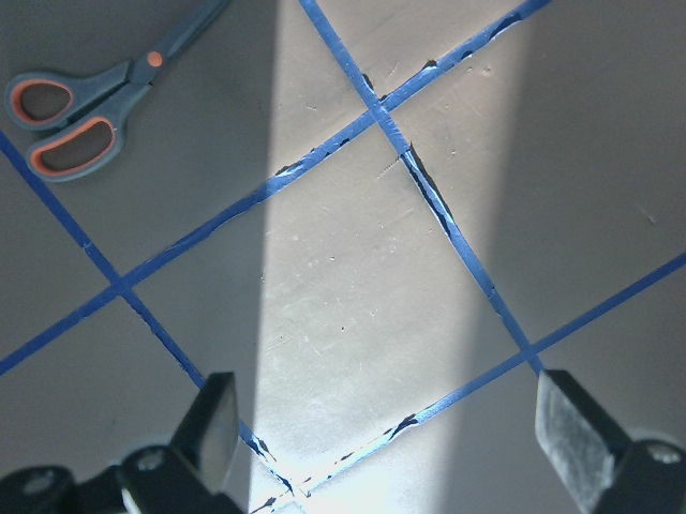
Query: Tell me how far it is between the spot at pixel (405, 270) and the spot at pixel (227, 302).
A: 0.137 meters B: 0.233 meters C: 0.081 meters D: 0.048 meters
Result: A
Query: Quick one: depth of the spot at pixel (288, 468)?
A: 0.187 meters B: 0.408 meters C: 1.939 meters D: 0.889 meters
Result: B
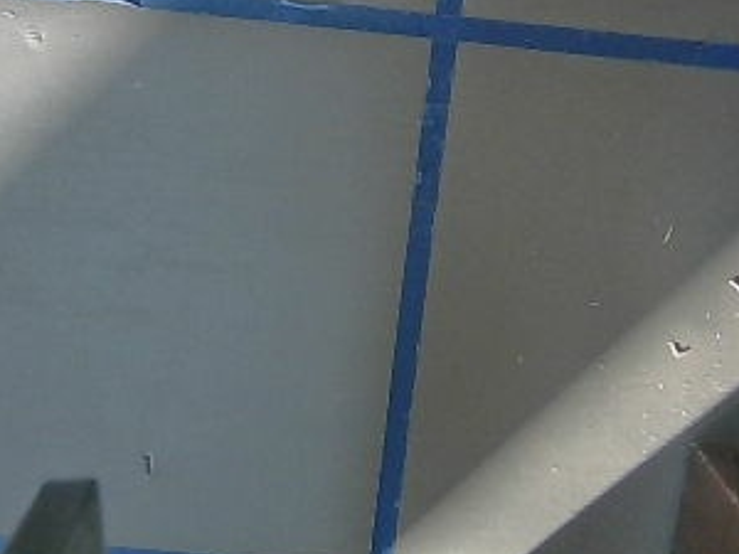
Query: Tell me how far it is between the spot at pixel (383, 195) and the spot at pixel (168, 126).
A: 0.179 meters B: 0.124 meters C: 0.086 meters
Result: C
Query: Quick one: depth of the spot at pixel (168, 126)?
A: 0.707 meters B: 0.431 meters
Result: B
